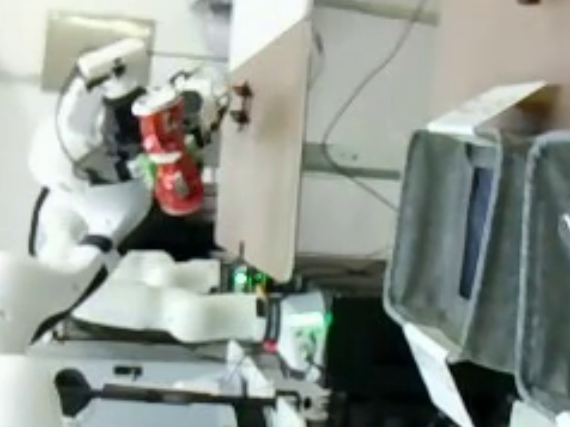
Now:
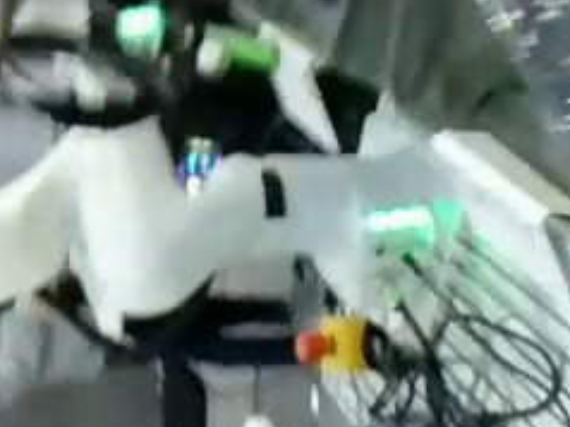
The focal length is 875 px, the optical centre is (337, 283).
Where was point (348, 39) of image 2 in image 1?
[480, 332]
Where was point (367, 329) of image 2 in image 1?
out of view
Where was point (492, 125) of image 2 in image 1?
out of view
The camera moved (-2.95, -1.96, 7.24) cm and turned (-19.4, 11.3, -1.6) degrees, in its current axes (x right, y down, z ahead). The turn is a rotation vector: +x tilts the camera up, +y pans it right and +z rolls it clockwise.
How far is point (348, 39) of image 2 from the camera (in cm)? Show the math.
In image 1: (480, 332)
Lens distortion: too large to triangulate
Depth ~ 68.8 cm
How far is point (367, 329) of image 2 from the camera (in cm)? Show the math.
In image 1: out of view, so can't triangulate
Depth ~ 109.0 cm
